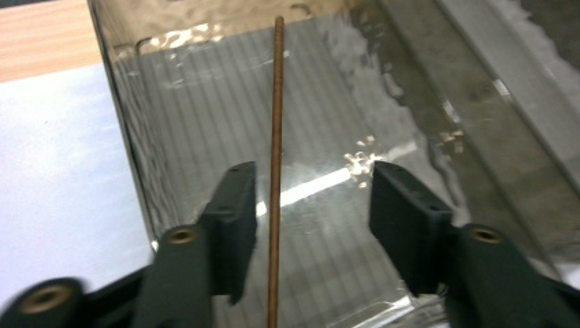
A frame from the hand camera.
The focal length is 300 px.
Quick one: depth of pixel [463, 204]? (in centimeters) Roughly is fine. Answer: 21 cm from the camera.
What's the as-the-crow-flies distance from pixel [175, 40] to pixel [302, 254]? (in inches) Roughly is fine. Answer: 8 in
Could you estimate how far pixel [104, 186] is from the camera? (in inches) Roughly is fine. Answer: The depth is 7 in.
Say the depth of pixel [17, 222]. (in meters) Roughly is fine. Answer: The camera is 0.18 m from pixel [17, 222].
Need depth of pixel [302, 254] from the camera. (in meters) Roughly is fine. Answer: About 0.19 m from the camera.
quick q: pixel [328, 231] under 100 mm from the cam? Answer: no
